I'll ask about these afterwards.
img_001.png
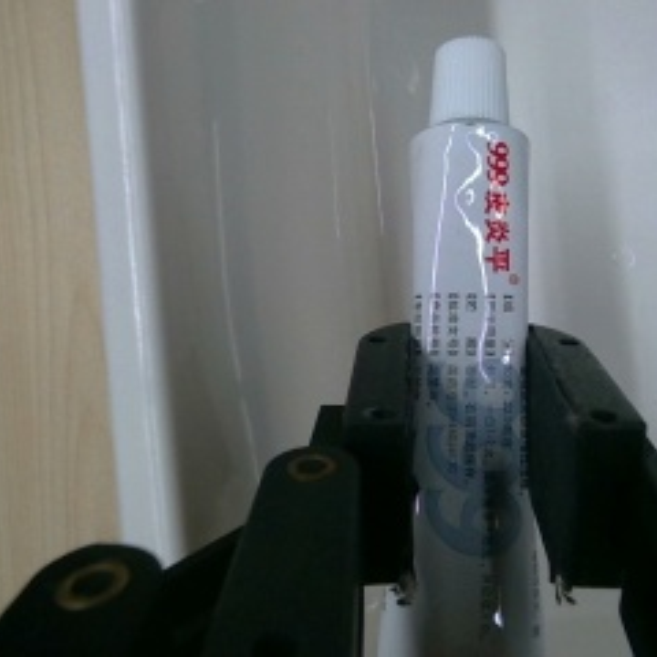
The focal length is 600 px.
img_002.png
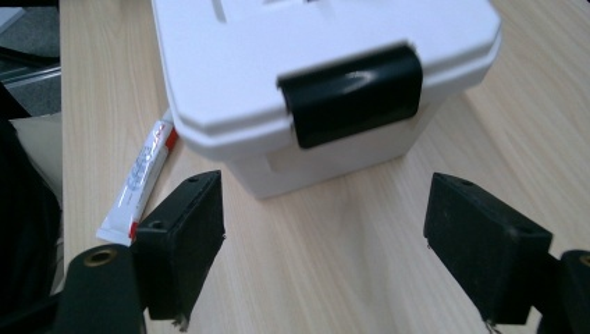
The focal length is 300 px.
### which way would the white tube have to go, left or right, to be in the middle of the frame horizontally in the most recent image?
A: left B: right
B

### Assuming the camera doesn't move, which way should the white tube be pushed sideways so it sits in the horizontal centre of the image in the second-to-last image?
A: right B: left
B

